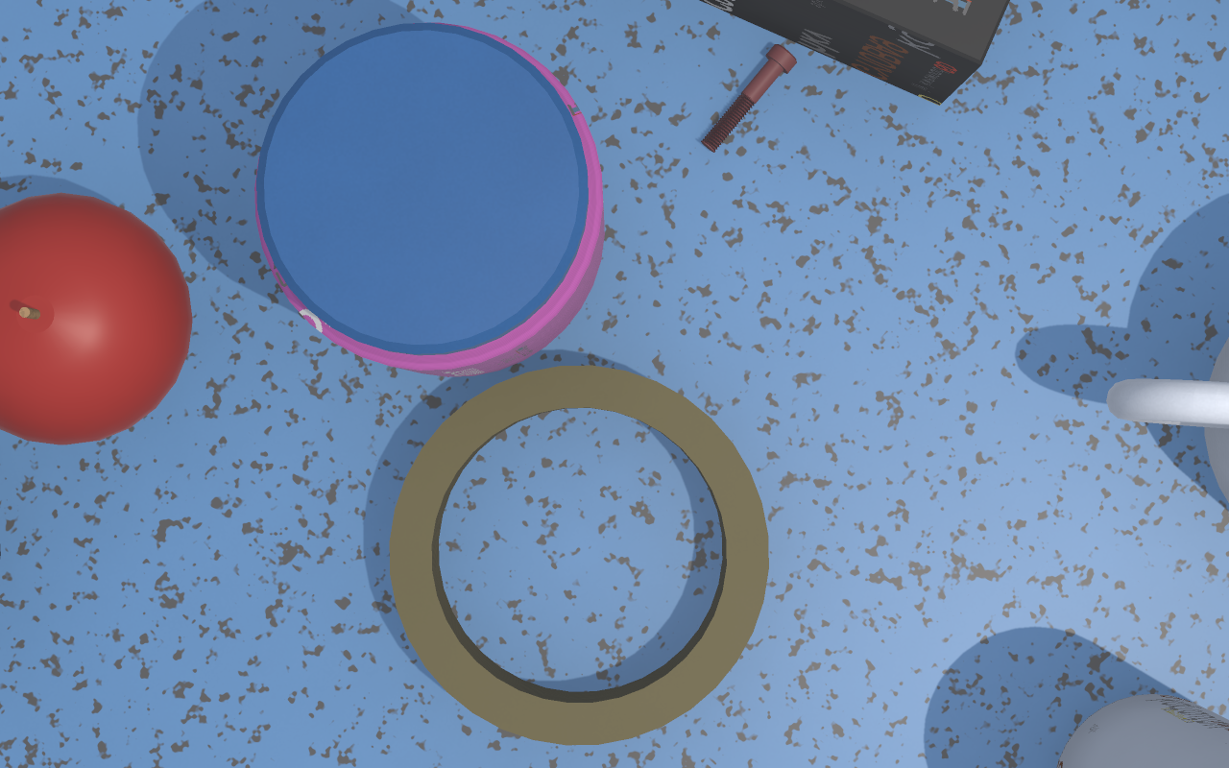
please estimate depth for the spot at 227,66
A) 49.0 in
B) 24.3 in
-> B) 24.3 in
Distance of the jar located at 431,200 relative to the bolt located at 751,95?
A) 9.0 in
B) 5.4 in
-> B) 5.4 in
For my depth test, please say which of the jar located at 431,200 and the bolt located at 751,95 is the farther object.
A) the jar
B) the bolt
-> B) the bolt
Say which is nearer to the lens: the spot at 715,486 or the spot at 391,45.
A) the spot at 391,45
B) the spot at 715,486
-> A) the spot at 391,45
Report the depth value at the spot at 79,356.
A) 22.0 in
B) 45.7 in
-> A) 22.0 in
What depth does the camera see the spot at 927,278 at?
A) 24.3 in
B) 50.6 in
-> A) 24.3 in
